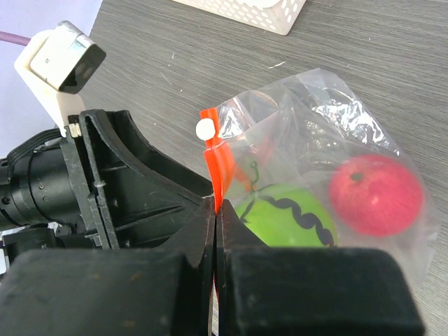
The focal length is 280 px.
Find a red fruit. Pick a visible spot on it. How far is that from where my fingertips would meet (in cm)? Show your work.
Where the fingertips would meet: at (216, 204), depth ≈ 14.9 cm
Red fruit: at (375, 192), depth ≈ 28.8 cm
Forward = object depth - fingertip depth = 28.8 - 14.9 = 13.9 cm
Right of the fingertips ≈ 16.6 cm
Down from the fingertips ≈ 0.5 cm
Straight-line distance = √(forward² + right² + down²) = √(13.9² + 16.6² + 0.5²) = 21.7 cm
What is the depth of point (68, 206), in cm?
19.9
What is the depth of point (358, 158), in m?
0.312
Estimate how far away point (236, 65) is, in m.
0.405
